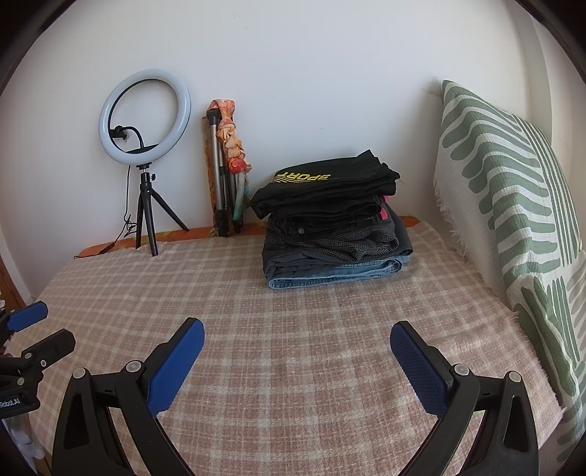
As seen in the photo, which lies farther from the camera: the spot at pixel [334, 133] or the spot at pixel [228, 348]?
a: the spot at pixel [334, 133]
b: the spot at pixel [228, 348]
a
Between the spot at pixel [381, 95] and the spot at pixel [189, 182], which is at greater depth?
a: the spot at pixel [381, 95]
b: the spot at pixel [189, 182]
b
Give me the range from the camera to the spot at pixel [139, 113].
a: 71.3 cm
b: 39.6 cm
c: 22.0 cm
b
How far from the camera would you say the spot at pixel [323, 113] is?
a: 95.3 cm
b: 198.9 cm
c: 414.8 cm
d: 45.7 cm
d
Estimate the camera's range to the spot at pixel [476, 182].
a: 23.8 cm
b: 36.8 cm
b
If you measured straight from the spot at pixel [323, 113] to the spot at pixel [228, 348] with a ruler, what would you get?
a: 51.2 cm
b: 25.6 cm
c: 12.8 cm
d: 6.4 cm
a
